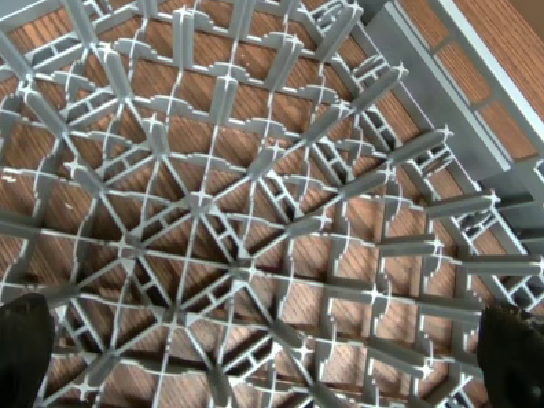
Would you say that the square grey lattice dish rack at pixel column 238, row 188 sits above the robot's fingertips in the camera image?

yes

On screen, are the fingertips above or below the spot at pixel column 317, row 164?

below

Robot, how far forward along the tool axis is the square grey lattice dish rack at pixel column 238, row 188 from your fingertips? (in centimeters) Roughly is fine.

23

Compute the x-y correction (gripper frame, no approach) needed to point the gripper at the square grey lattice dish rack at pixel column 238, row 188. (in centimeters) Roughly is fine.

left: 2; down: 10

